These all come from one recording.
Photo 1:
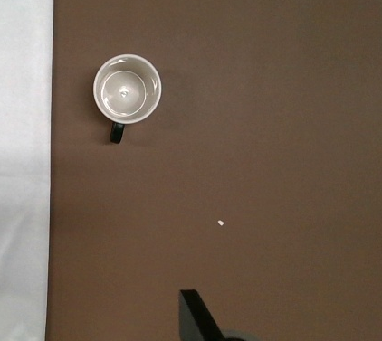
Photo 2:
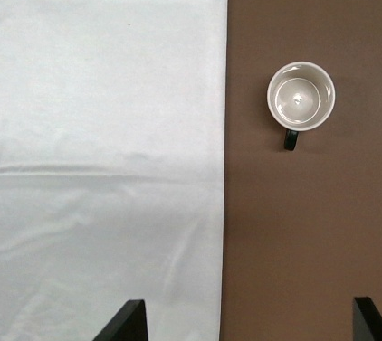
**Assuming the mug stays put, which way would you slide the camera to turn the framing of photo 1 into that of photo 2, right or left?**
Left

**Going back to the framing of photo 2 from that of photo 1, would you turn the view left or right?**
Left

